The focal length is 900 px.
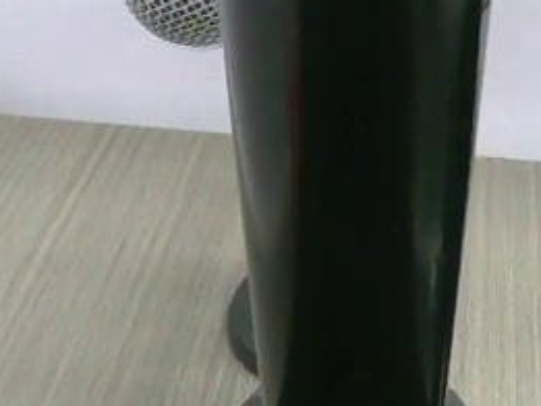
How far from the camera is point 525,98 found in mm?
663

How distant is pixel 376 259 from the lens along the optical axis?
0.076m

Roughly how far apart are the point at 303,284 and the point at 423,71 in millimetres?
22

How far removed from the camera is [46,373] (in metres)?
0.534

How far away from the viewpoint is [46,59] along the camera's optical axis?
2.428ft

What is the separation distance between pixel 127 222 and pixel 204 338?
0.413 ft

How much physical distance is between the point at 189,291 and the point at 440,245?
50.9cm

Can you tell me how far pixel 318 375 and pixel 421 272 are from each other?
0.049ft

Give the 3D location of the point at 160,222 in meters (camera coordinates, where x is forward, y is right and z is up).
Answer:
(0.634, -0.074, -0.015)

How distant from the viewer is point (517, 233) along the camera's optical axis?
60.8 cm

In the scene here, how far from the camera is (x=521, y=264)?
22.96 inches

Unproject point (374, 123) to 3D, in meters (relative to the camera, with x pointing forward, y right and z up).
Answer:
(0.069, 0.008, 0.006)

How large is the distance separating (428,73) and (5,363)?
1.686 feet

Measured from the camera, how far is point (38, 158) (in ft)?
2.289

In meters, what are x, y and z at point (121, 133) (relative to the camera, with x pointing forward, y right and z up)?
(0.719, -0.113, 0.052)

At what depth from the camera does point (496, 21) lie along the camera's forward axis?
2.082 ft

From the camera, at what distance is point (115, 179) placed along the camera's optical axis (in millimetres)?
675
